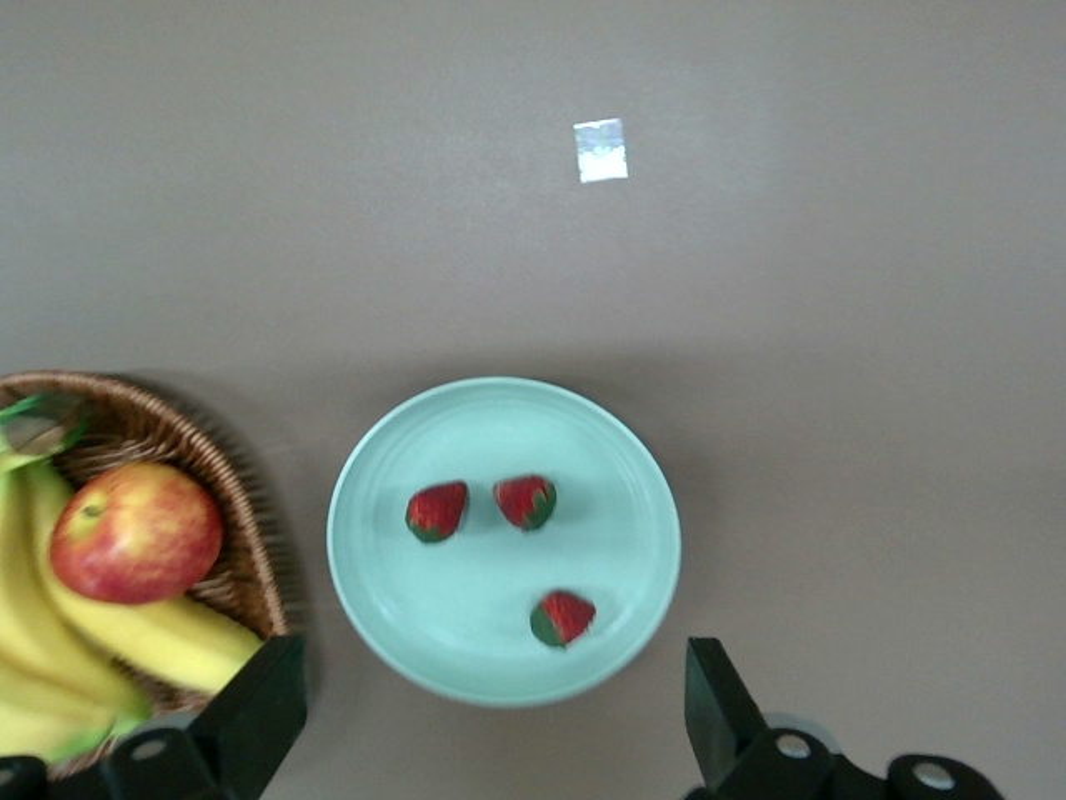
If this photo were mirrored side-to-side, on which side of centre would the wicker basket at (139, 424) be: right or left?
Right.
In a smallest-to-largest lineup, would putting the mint-green plate at (442, 609) before the red strawberry at (435, 509) be a mistake?
Yes.
